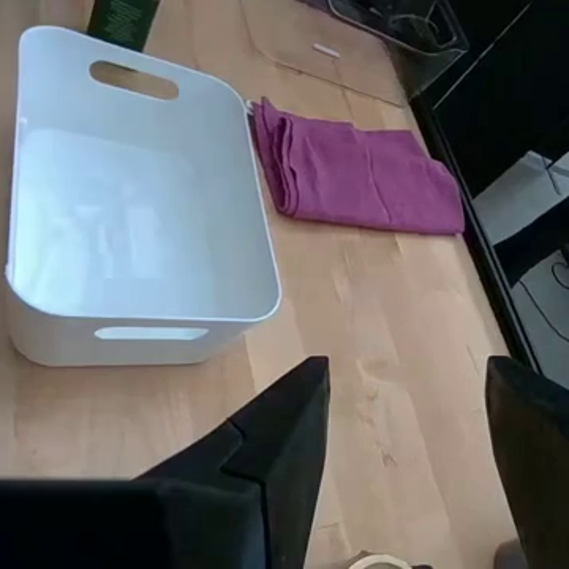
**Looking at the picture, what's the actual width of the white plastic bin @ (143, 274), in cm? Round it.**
16

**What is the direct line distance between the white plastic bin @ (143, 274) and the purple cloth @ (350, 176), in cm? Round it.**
24

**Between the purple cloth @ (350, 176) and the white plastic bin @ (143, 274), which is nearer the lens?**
white plastic bin

